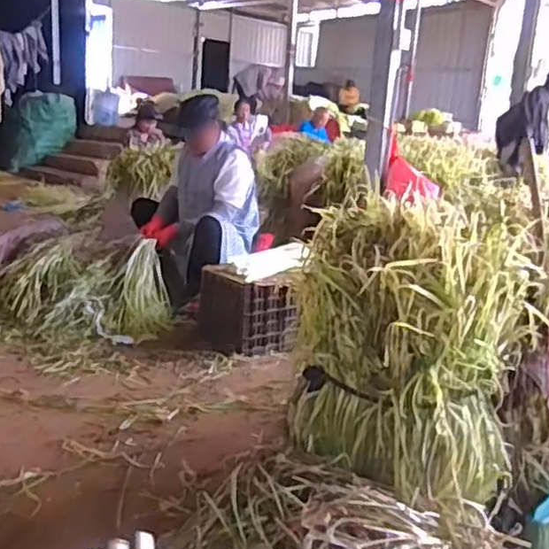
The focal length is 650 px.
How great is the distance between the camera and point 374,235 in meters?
1.33

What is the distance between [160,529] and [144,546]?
1153 mm

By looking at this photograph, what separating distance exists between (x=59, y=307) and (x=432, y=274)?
1.78 m

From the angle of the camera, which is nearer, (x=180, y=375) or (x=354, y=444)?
(x=354, y=444)

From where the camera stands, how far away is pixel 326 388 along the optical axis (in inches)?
50.55

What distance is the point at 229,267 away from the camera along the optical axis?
2542 mm

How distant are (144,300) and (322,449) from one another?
5.282 ft

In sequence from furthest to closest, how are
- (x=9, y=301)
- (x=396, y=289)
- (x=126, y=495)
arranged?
(x=9, y=301)
(x=126, y=495)
(x=396, y=289)

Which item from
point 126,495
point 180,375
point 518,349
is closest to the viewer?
point 518,349

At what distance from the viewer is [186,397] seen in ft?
6.79

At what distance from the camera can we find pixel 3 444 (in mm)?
1721

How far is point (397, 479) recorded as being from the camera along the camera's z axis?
3.911 feet

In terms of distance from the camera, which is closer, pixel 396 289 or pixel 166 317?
pixel 396 289

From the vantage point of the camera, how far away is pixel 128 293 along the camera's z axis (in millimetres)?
2701

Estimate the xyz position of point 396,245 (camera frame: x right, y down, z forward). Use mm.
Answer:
(235, -56, 1256)

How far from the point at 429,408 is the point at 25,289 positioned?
191.9cm

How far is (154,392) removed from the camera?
207.3 centimetres

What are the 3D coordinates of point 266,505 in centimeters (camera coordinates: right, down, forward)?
(-1.4, 40.4, 114.8)

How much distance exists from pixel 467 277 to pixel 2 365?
5.375 feet

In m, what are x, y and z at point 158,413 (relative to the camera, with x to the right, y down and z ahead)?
(-0.346, 0.412, 1.931)

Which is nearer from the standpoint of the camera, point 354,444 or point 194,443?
point 354,444

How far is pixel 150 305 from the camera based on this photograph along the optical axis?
8.955 feet

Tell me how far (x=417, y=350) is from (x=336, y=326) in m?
0.17
